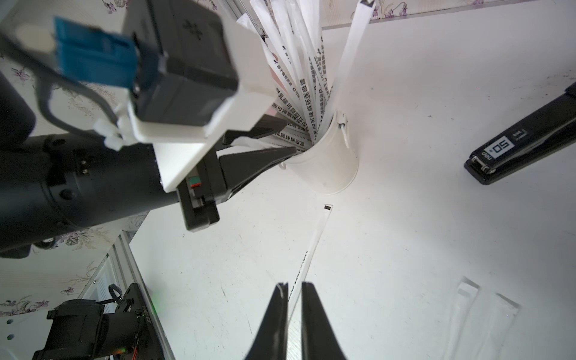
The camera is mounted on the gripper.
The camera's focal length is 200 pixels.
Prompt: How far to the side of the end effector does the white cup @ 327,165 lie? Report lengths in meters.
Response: right: 0.04

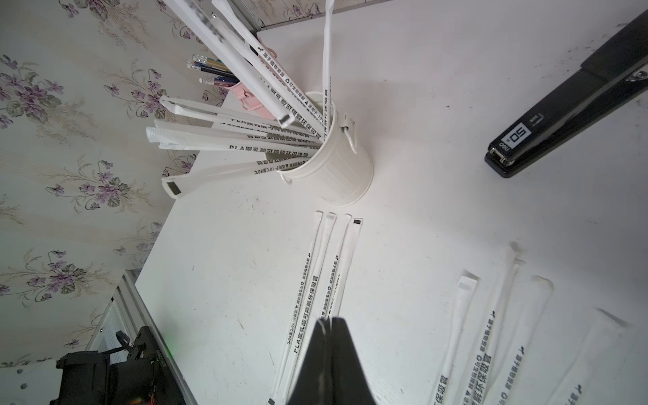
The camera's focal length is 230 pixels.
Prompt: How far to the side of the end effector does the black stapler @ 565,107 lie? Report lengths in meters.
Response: right: 0.20

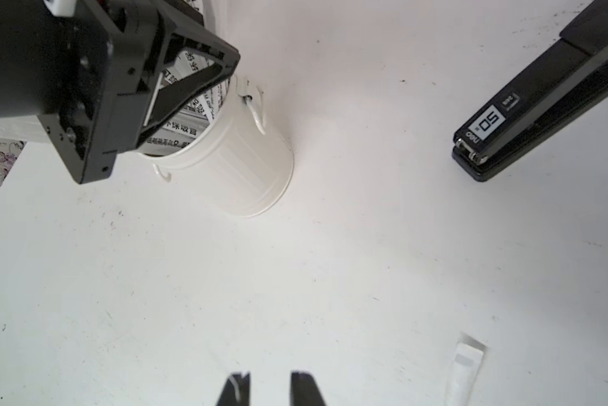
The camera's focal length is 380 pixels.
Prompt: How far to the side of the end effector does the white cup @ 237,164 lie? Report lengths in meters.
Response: left: 0.02

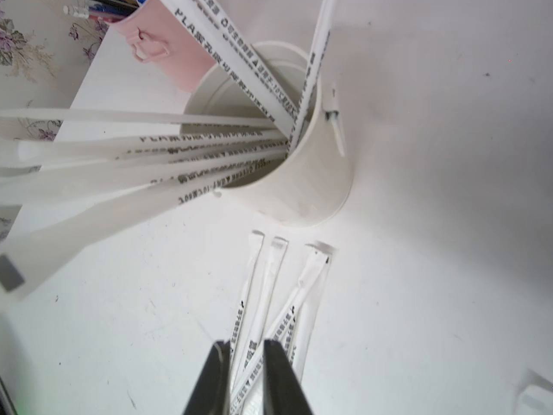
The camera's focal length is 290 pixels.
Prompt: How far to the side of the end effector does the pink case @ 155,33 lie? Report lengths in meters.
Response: left: 0.09

